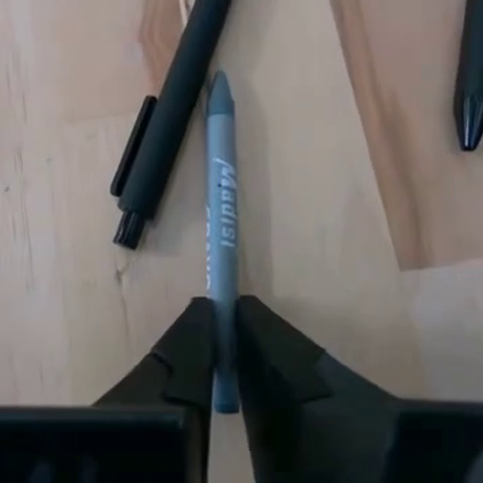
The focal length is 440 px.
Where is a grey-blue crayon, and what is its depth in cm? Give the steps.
Pixel: (222, 212)
Opposite edges: (220, 71), (224, 412)
Size in the image = sqrt((224 - 220)**2 + (412 - 71)**2) = 341 px
Actual size ~ 8.4 cm
Depth = focal length * actual size / size in the image = 440 * 8.4 / 341 = 10.8 cm
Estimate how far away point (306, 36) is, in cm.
11.8
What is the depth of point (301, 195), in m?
0.111
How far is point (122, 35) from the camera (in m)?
0.119
